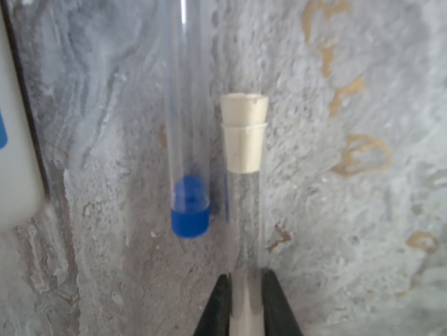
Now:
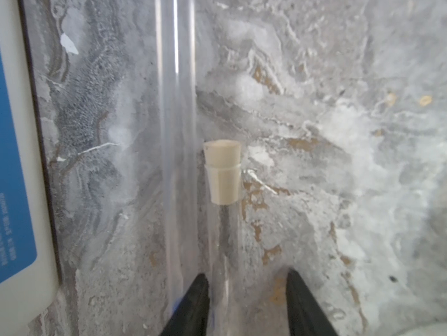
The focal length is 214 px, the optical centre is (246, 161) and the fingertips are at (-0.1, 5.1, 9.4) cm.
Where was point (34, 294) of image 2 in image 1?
[10, 191]
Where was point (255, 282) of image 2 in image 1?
[314, 147]
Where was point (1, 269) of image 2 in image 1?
out of view
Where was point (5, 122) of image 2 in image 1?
out of view
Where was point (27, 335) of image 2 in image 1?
[18, 262]
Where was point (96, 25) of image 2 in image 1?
out of view
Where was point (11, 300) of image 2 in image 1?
out of view
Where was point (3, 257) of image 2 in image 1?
out of view
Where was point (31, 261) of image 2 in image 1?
[1, 145]
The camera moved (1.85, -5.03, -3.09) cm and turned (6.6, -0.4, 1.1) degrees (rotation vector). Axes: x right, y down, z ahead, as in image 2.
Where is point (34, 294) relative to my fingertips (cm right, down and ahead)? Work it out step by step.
Match in image 1: (10, 191)
Lens distortion: small, but non-square pixels can throw off triangulation
Estimated depth ≈ 13.6 cm
Right of the camera ≈ -13.5 cm
Down from the camera ≈ 7.8 cm
From the fingertips = (right, down, depth) − fingertips = (-13.5, 7.8, 13.6) − (-0.1, 5.1, 9.4) = (-13.4, 2.7, 4.2) cm
Would closing now pinch that exact spot? no
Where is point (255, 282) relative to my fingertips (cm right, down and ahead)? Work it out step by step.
Match in image 1: (314, 147)
Lens distortion: small, but non-square pixels can throw off triangulation
Estimated depth ≈ 10.2 cm
Right of the camera ≈ 0.5 cm
Down from the camera ≈ 5.3 cm
From the fingertips = (right, down, depth) − fingertips = (0.5, 5.3, 10.2) − (-0.1, 5.1, 9.4) = (0.6, 0.2, 0.8) cm
Would closing now pinch that exact spot? maybe
